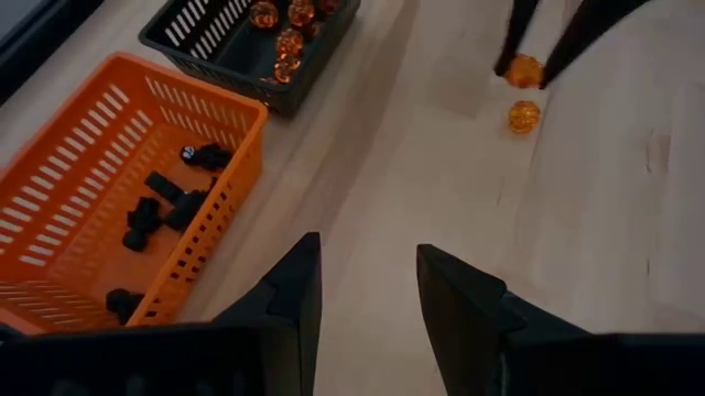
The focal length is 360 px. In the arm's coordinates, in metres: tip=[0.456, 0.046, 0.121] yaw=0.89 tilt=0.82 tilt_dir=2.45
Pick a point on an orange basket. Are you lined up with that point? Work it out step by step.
Orange basket: pixel (66, 209)
Where the gripper would land if it went straight down: (370, 320)
Gap right in the image ≈ -0.190 m
Gap up in the image ≈ 0.061 m
Image right, in the arm's axes = (cos(yaw), sin(yaw)) = (cos(0.89), sin(0.89)) = (0.629, 0.777)
Image up, in the arm's axes = (-sin(yaw), cos(yaw)) = (-0.777, 0.629)
Move = gap right × image right + gap up × image up = -0.190 × (0.629, 0.777) + 0.061 × (-0.777, 0.629) = (-0.167, -0.109) m
Target = tip + move = (0.456, 0.046) + (-0.167, -0.109) = (0.289, -0.063) m
Length of the move = √((-0.167)² + (-0.109)²) = 0.199 m
Lined up (within 0.02 m)? 0.199 ≥ 0.02, so no
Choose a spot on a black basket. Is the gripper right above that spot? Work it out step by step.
Black basket: pixel (220, 50)
Where the gripper would land if it went straight down: (370, 320)
Gap right in the image ≈ -0.120 m
Gap up in the image ≈ 0.210 m
Image right, in the arm's axes = (cos(yaw), sin(yaw)) = (cos(0.89), sin(0.89)) = (0.629, 0.777)
Image up, in the arm's axes = (-sin(yaw), cos(yaw)) = (-0.777, 0.629)
Move = gap right × image right + gap up × image up = -0.120 × (0.629, 0.777) + 0.210 × (-0.777, 0.629) = (-0.239, 0.039) m
Target = tip + move = (0.456, 0.046) + (-0.239, 0.039) = (0.217, 0.085) m
Length of the move = √((-0.239)² + 0.039²) = 0.242 m
Lined up (within 0.02 m)? 0.242 ≥ 0.02, so no
